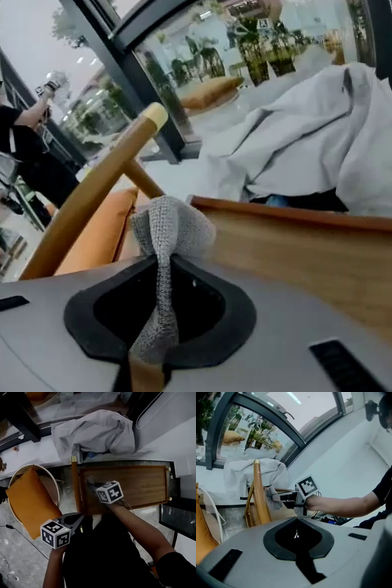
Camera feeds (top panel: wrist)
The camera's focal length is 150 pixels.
Query: Distance from point (79, 253) to the cloth seen at (168, 229)?
a) 9.0 inches b) 18.0 inches
Result: b
Query: Point (68, 156) — depth?
a) 61.7 inches b) 34.7 inches
Result: a
Query: Find which of point (251, 149) and the cloth seen at (168, 229) lies farther from the camera.
a) the cloth seen at (168, 229) b) point (251, 149)
Result: b
Query: Is point (274, 156) farther from the camera than point (128, 230), or is it the other way around?
a) point (128, 230) b) point (274, 156)
Result: a
Query: Going by depth from the camera, is point (241, 226) the nearer one relative to point (165, 304)?
a) Yes b) No
Result: b
Query: What's the depth to point (79, 253)?
a) 9.1 inches b) 3.4 inches c) 14.7 inches d) 5.6 inches
Result: c
Query: How far off is point (68, 156) from point (274, 156)?
a) 196.9 inches b) 90.6 inches
Result: b
